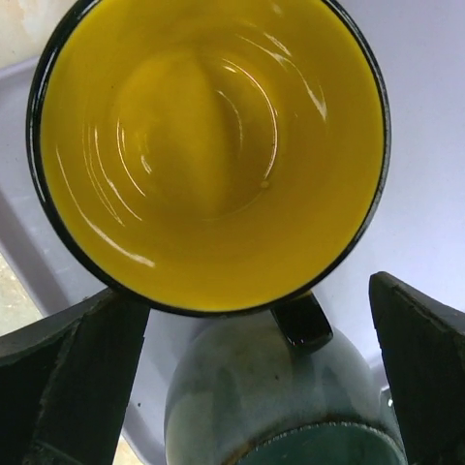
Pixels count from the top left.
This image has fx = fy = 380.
What is the lateral distance, with direction, from the gripper tips to the glossy yellow ceramic mug in millimetres? -> For the glossy yellow ceramic mug: 22 mm left.
Camera-to-glossy yellow ceramic mug range in millimetres? -> About 160 mm from the camera.
